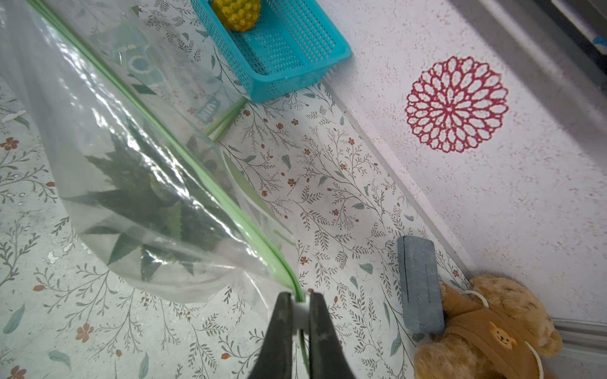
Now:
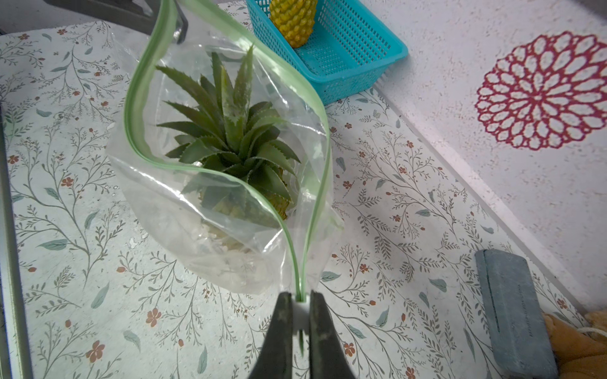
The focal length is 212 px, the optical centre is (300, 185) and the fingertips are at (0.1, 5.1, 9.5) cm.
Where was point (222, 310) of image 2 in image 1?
[164, 316]
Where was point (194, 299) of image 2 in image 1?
[131, 309]
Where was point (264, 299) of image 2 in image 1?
[208, 300]
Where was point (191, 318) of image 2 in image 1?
[129, 328]
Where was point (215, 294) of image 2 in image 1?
[155, 301]
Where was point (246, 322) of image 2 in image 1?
[189, 323]
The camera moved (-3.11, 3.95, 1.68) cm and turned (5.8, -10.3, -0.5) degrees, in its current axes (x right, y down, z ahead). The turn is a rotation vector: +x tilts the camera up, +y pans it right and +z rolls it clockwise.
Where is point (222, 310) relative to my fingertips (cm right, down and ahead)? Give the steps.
Same point in image 1: (164, 316)
Lens distortion: small, but non-square pixels can throw off triangulation
Depth ≈ 29.4 cm
Right of the camera ≈ -10.9 cm
Down from the camera ≈ 16.2 cm
Offset = (right, down, depth) − fingertips = (-10.9, 16.2, 29.4) − (0.1, 5.1, 9.5) = (-11.0, 11.1, 19.9) cm
Between the fingers? no
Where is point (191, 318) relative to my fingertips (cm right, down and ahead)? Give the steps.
Same point in image 1: (129, 328)
Lens distortion: small, but non-square pixels can throw off triangulation
Depth ≈ 28.5 cm
Right of the camera ≈ -14.8 cm
Down from the camera ≈ 16.7 cm
Offset = (right, down, depth) − fingertips = (-14.8, 16.7, 28.5) − (0.1, 5.1, 9.5) = (-14.9, 11.6, 19.0) cm
Between the fingers? no
